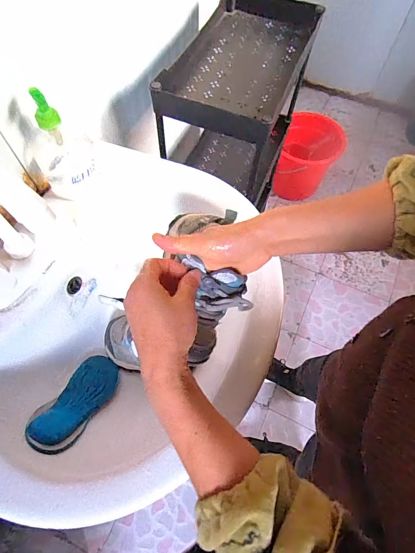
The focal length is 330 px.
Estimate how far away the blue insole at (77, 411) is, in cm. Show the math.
Endpoints: (114, 363), (34, 450)
Real size ≈ 17.1 cm
Apparent size = sqrt((114 - 34)^2 + (450 - 363)^2) = 118 px
Depth = focal length * real size / apparent size = 330 * 17.1 / 118 = 47.8 cm
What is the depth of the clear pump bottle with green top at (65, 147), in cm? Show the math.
Endpoints: (41, 92), (56, 195)
Real size ≈ 15.4 cm
Apparent size = sqrt((56 - 41)^2 + (195 - 92)^2) = 104 px
Depth = focal length * real size / apparent size = 330 * 15.4 / 104 = 48.9 cm
